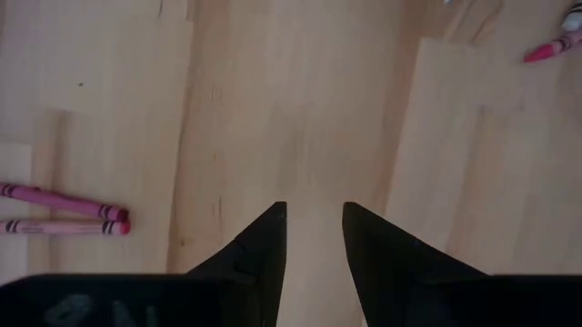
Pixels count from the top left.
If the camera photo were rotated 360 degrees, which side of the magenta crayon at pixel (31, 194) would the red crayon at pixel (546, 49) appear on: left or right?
Right
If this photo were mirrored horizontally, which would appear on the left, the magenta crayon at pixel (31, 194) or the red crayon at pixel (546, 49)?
The red crayon
